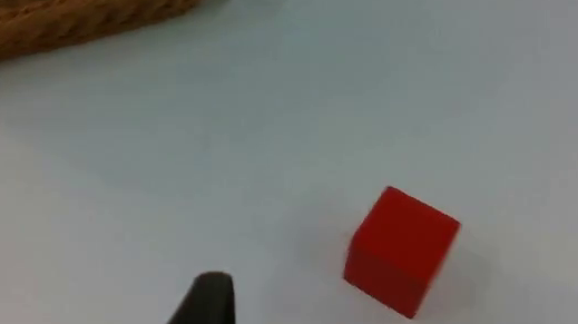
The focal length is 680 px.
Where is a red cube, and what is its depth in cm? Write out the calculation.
Pixel: (402, 242)
Edge pixels: (373, 296), (422, 203)
Span in the image = √((422 - 373)² + (296 - 203)²) = 105 px
Physical span ≈ 6.5 cm
Depth = focal length × physical span / span in the image = 680 × 6.5 / 105 = 42.1 cm
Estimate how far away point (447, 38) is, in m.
0.572
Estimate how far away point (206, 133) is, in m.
0.503
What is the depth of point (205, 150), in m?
0.492
